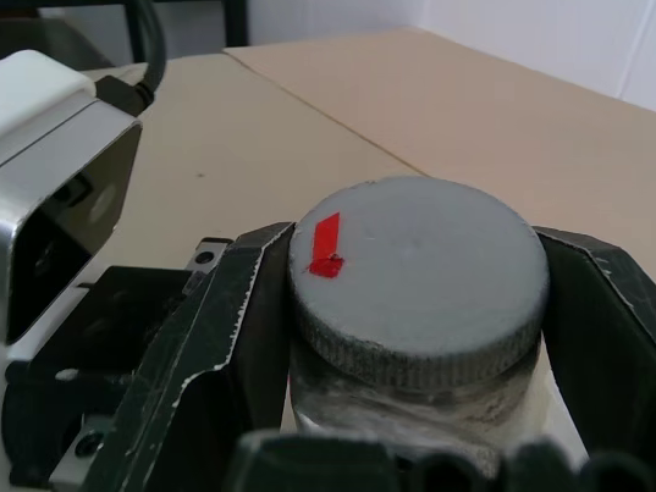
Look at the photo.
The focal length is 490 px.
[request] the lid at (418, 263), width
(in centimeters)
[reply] 4.3 centimeters.
